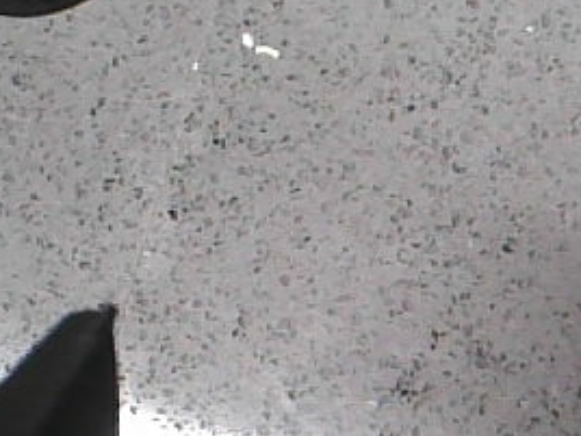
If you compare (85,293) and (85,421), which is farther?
(85,293)

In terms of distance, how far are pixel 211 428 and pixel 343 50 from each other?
112mm

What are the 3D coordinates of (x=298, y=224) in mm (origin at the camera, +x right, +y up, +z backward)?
(2, -2, -303)

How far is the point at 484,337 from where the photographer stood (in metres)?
0.285

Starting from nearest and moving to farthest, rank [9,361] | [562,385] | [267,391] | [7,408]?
[7,408]
[562,385]
[267,391]
[9,361]

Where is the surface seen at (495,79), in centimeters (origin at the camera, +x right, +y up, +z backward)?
(5.8, 3.9, -29.3)

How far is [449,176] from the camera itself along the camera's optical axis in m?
0.293

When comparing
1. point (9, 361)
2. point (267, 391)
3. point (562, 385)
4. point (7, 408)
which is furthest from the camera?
point (9, 361)

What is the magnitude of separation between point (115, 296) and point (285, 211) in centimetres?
5.5

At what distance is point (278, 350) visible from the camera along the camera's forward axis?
0.300 meters

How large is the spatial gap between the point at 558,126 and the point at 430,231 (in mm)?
45

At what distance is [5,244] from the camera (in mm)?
327

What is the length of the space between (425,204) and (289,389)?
62mm

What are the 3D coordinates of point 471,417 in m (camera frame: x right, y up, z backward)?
(0.047, -0.052, -0.283)

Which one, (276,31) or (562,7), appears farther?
(276,31)

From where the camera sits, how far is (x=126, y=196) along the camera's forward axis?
31.9 centimetres

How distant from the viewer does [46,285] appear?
321 millimetres

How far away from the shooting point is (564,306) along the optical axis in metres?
0.280

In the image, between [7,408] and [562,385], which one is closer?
[7,408]

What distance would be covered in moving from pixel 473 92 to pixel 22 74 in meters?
0.141

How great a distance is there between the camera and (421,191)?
0.967 ft

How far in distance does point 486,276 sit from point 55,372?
20.0cm

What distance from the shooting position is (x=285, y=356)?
299 mm
